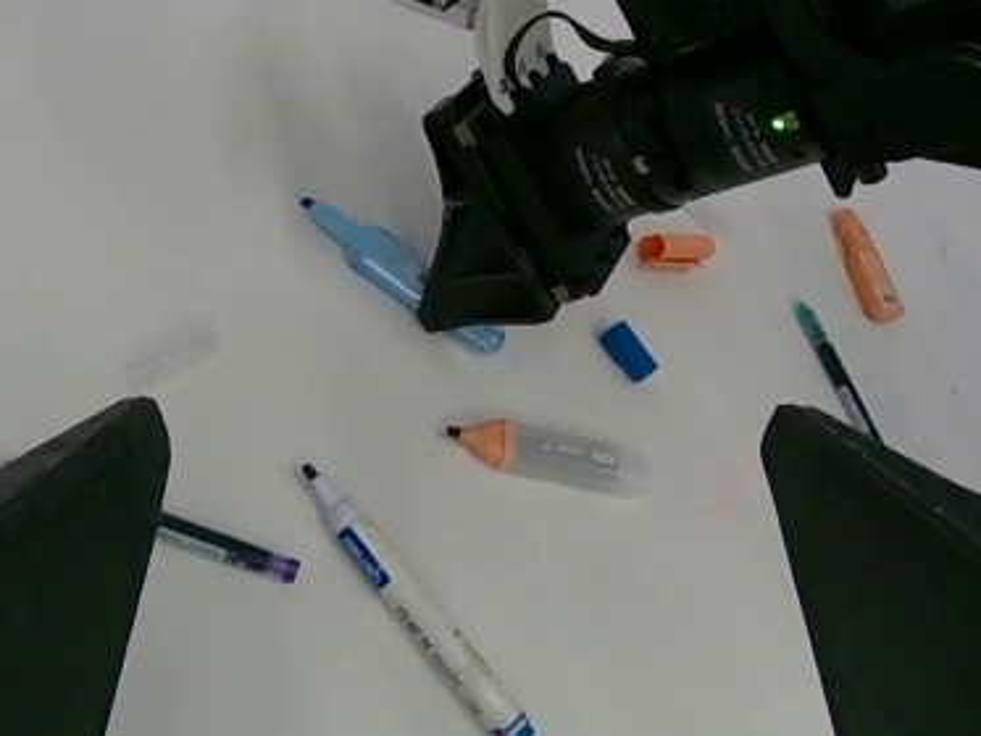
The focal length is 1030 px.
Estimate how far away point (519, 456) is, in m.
0.46
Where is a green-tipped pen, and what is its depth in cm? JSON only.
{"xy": [832, 371], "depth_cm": 60.0}
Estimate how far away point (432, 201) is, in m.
0.54
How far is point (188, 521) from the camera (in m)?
0.39
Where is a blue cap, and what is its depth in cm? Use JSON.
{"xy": [629, 348], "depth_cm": 52.7}
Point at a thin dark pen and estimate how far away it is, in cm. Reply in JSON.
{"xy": [227, 550], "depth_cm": 38.5}
